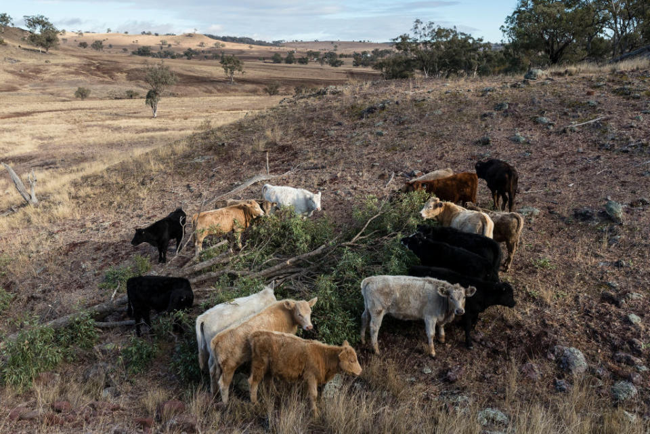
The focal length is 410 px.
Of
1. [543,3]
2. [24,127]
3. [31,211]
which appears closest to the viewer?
[31,211]

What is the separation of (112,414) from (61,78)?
86264 mm

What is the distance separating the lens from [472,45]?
108 feet

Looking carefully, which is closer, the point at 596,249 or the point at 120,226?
the point at 596,249

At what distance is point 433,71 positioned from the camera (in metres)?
32.8

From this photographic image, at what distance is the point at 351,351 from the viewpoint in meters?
5.61

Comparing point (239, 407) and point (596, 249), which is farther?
point (596, 249)

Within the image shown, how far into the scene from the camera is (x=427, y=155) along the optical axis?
1439 cm

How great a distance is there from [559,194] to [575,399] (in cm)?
700

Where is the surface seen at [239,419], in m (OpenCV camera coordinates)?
(-1.13, 2.66, 5.34)

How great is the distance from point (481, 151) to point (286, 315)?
1049cm

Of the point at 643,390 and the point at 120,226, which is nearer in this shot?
the point at 643,390

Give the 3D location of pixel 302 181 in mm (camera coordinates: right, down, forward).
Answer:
(-787, -1233, 14086)

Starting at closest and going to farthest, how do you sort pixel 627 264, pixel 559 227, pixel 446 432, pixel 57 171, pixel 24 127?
pixel 446 432
pixel 627 264
pixel 559 227
pixel 57 171
pixel 24 127

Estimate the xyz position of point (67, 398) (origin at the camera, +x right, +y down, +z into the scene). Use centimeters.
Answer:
(-362, 255, 571)

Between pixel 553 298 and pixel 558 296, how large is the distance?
133 mm

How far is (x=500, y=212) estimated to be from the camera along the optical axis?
348 inches

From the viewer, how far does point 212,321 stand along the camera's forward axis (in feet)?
20.2

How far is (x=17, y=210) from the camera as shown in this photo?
52.1 feet

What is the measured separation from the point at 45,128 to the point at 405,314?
39.9m

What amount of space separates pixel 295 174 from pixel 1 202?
13191 mm

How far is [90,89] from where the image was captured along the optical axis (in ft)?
214

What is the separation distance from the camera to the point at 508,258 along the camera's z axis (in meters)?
8.53
